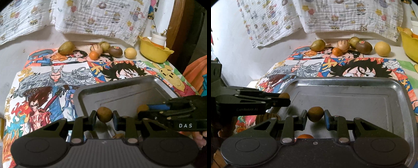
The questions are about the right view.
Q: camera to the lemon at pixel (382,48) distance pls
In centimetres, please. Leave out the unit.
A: 24.9
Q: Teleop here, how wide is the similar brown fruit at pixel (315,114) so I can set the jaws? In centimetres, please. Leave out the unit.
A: 2.6
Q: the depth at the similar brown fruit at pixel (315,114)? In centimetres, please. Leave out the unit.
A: 13.9
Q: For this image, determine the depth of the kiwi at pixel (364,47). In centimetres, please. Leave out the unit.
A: 28.7
